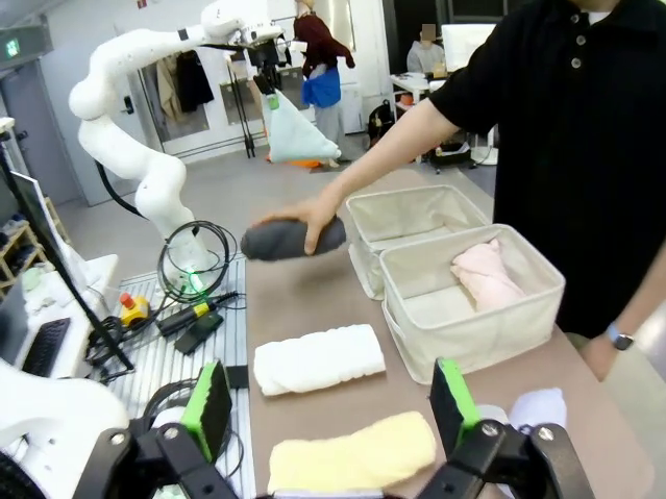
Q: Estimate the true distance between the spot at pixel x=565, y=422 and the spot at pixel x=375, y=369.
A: Around 33.4 cm.
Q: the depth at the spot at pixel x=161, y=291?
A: Around 114.0 cm.
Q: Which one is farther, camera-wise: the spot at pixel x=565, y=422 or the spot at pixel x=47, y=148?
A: The spot at pixel x=47, y=148.
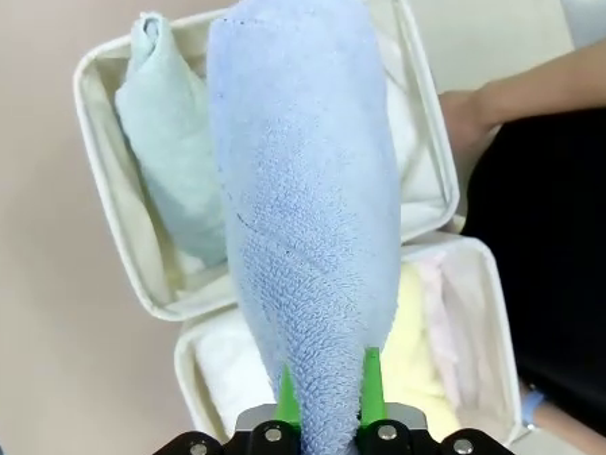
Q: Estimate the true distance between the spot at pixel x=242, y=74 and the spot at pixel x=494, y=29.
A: Around 154.6 cm.
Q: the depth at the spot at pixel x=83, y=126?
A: Around 33.4 cm.
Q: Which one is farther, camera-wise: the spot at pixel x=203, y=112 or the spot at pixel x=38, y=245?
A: The spot at pixel x=38, y=245.
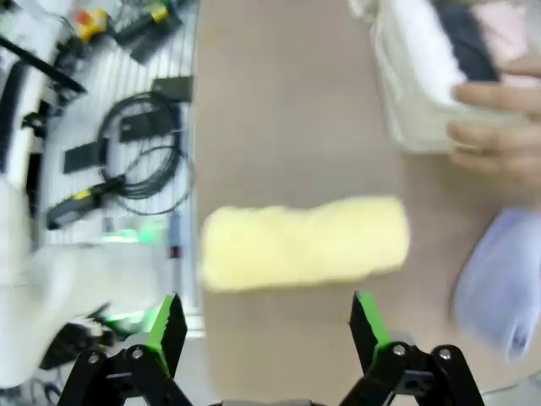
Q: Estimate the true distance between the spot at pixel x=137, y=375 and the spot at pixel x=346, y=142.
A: Around 37.3 cm.
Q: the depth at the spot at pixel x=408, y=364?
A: Around 8.7 cm.
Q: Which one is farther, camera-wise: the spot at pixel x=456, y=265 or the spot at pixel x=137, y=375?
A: The spot at pixel x=456, y=265.
